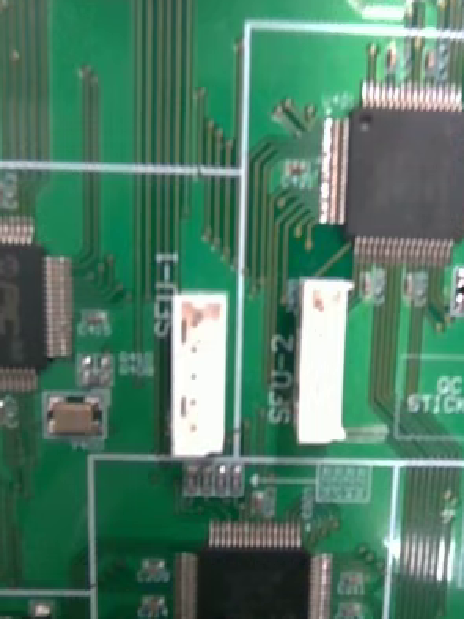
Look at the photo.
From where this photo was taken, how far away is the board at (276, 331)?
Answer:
5.0 centimetres
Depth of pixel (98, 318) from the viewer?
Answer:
5.0 centimetres
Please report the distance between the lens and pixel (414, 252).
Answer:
4.9 centimetres
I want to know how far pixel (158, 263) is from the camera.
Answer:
5.0 centimetres
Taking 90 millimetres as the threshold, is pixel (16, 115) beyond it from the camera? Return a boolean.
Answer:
False
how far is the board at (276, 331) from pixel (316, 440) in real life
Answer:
0.9 centimetres
